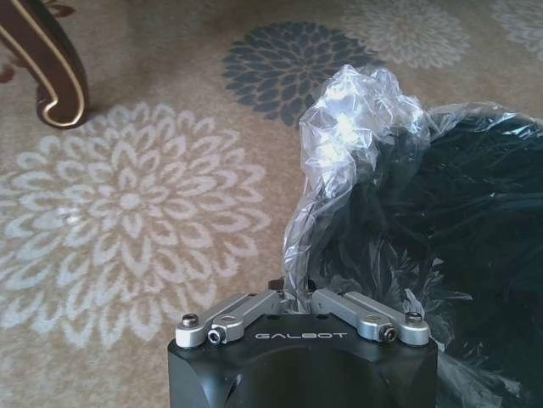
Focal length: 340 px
Seen from the camera, of the spot at <129, 67> and the carved table leg at pixel <51, 76> the further one is the spot at <129, 67>.
Between the spot at <515, 69> and the spot at <354, 104>, the lens is nearest to the spot at <354, 104>.
From where the picture was taken, the spot at <43, 171> is about 557 millimeters away.
Going straight from the carved table leg at pixel <51, 76> to the spot at <354, 104> covers 544 millimeters.
The estimated depth of the spot at <260, 196> from the camera is 567 millimeters.
From where the picture was taken, the spot at <62, 40> is about 505 millimeters away.
